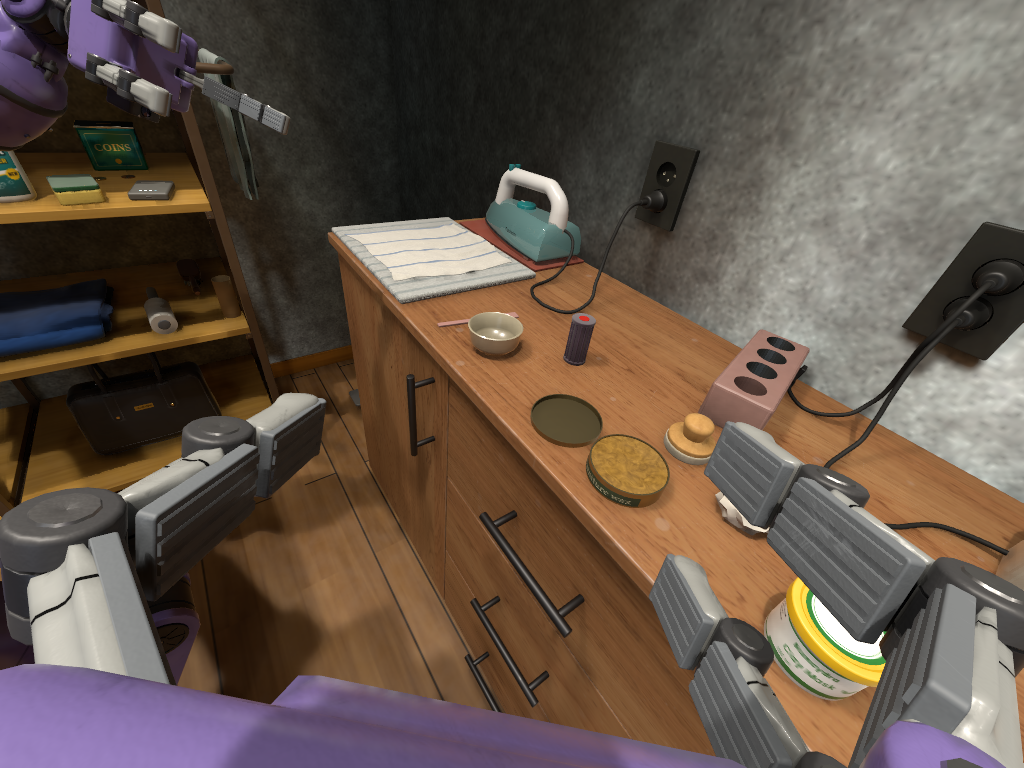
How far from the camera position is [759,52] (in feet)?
1.801

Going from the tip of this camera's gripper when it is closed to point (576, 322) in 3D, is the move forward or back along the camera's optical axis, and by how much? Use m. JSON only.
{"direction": "forward", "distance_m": 0.396}

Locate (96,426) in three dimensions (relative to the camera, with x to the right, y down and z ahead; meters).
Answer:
(-1.082, 0.111, 1.081)

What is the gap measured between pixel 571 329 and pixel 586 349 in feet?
0.118

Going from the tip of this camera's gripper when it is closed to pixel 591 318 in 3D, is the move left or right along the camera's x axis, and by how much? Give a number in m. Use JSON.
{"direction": "right", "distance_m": 0.107}

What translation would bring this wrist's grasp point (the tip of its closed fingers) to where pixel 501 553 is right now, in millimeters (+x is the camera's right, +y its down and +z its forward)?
(-15, 225, 480)

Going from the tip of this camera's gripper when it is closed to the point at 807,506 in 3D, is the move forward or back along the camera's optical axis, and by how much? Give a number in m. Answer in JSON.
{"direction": "back", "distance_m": 0.046}

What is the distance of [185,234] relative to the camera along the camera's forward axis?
1275 mm

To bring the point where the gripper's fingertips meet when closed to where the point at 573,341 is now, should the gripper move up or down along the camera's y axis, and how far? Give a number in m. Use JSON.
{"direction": "up", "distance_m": 0.087}

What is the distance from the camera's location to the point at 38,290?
1078mm

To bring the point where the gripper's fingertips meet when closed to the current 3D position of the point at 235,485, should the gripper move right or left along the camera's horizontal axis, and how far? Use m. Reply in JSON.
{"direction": "left", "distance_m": 0.063}

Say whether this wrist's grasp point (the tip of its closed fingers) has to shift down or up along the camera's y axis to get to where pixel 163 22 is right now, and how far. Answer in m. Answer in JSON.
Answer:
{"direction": "up", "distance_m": 0.341}

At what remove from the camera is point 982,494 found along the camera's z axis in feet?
1.526

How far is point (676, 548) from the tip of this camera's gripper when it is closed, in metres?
0.292

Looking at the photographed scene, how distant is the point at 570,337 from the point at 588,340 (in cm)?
2.5

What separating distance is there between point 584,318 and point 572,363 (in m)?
0.065

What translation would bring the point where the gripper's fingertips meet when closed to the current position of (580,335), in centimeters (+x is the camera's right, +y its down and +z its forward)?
(9.1, -9.4, 40.4)

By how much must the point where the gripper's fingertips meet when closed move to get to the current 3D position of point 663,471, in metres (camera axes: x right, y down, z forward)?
(0.152, 0.057, 0.270)

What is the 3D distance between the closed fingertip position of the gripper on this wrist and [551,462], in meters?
0.295

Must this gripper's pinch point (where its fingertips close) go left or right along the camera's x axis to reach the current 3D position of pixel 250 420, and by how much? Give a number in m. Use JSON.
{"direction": "left", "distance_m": 0.070}
